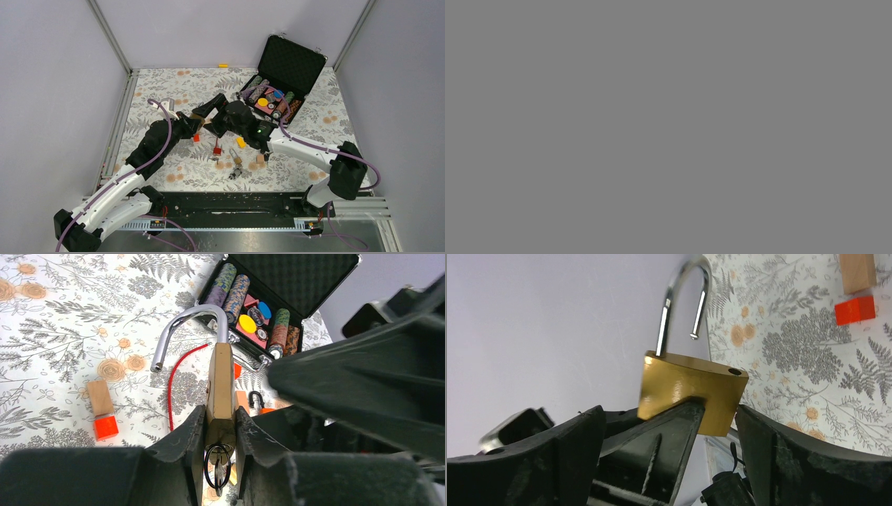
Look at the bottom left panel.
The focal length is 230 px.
From the camera, how far is the padlock near [220, 385]? (Unit: centimetres) Roughly is fine.
11 centimeters.
Farther one, the spot at pixel [141, 357] or the spot at pixel [411, 406]?
The spot at pixel [141, 357].
What's the z-distance of the spot at pixel [305, 361] from the camera? (Unit: centimetres) Roughly is fine.
9 centimeters.
Find the real distance, not the image one, between the padlock near [220, 385] and the spot at pixel [361, 408]. (Unit: centimetres) Roughly is fine.
6 centimeters.
What's the camera's distance to the spot at pixel [361, 408]? (Unit: centimetres) Roughly is fine.
8 centimeters.
How far is the spot at pixel [331, 402] from where the picture was taken? (Unit: centimetres) Roughly is fine.
8 centimeters.
